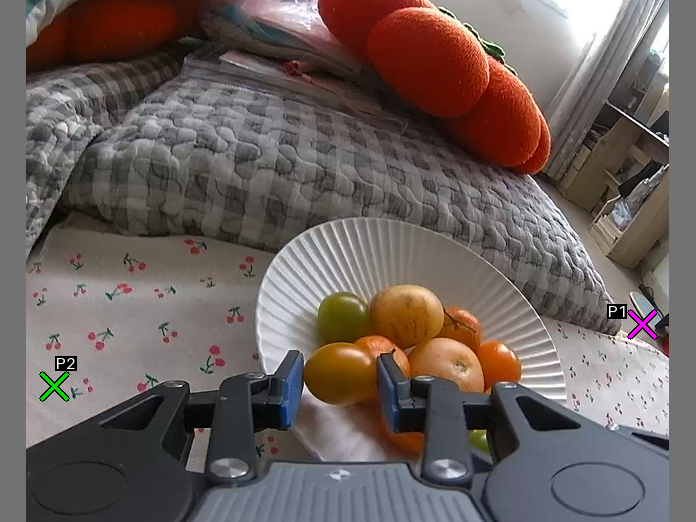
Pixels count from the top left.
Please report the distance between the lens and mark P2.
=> 14.5cm
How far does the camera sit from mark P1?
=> 125.2cm
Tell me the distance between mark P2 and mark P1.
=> 186.6cm
